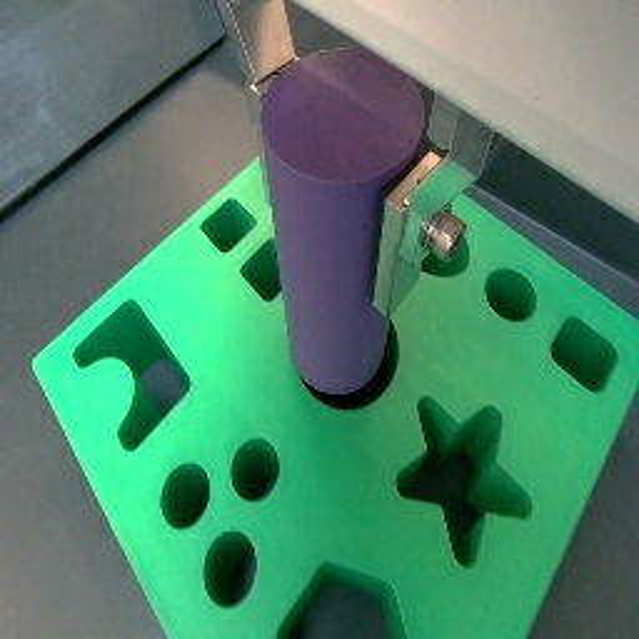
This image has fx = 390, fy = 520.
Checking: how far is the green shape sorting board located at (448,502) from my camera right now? 20.6 cm.
